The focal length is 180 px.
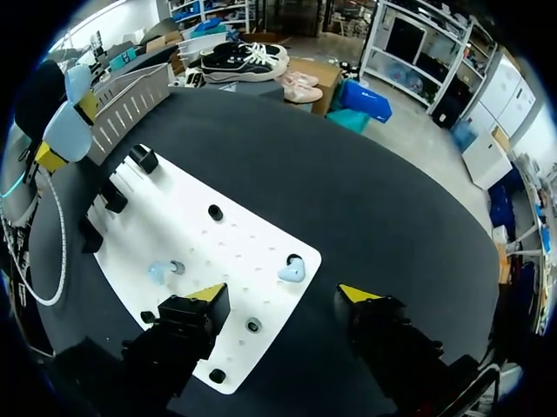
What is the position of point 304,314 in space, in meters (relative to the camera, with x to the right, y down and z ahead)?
(0.018, 0.081, 0.138)

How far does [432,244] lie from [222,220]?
237mm

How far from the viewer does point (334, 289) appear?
147mm

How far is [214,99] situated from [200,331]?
0.333m

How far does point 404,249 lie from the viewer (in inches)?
6.42

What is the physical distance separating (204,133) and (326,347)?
0.935 ft

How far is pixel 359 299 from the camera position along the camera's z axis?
8.3 centimetres

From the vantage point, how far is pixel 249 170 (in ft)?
0.630

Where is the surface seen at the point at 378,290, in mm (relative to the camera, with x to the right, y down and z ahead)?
(90, 69, 147)

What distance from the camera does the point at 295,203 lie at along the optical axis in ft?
0.585

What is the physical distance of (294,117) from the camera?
0.234 metres

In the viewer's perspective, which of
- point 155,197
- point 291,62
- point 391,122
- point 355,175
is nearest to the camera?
point 155,197

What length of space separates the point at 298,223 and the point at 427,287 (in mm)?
166

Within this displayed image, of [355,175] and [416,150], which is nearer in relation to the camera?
[355,175]

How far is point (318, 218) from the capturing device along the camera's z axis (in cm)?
17.3

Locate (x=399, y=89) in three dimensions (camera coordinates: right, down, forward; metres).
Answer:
(1.779, -1.961, 1.829)

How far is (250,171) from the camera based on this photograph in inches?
7.54

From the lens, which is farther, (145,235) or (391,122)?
(391,122)

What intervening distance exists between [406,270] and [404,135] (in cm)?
187.4

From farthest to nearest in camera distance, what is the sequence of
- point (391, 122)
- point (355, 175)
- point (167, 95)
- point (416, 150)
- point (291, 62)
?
point (391, 122) → point (416, 150) → point (291, 62) → point (167, 95) → point (355, 175)

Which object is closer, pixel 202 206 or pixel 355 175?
pixel 202 206

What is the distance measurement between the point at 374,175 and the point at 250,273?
17.7cm

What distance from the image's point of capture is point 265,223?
159mm
